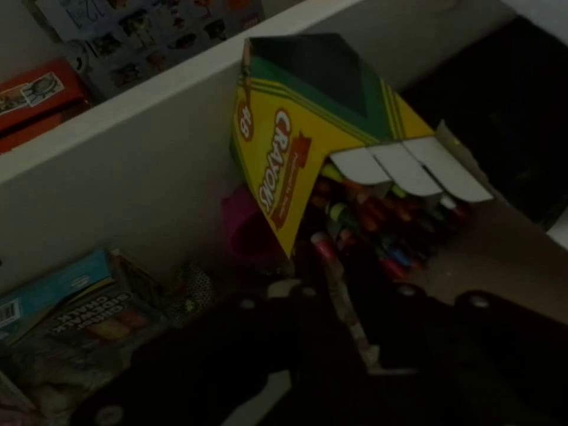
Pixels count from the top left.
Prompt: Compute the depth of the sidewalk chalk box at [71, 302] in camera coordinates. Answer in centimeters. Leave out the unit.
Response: 25.6

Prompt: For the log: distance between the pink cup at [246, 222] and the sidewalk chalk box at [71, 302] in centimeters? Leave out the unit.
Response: 11.7

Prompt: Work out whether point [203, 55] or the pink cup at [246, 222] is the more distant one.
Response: pink cup at [246, 222]

